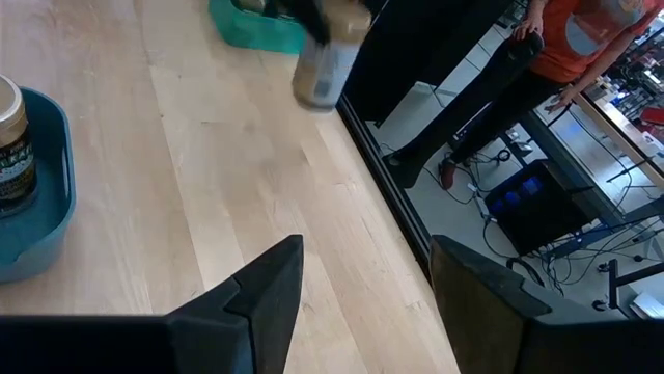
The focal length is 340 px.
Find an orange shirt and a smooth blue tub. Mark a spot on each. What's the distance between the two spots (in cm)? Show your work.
Orange shirt: pixel (584, 22), depth ≈ 144.5 cm
Smooth blue tub: pixel (33, 229), depth ≈ 28.3 cm
Gap in the image plane ≈ 154.2 cm
Depth gap = 144.5 - 28.3 = 116.2 cm
Total distance = √(gap in the image plane² + depth gap²) = √(154.2² + 116.2²) = 193.1 cm
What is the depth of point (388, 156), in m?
2.007
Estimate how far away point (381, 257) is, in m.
0.466
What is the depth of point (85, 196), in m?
0.320
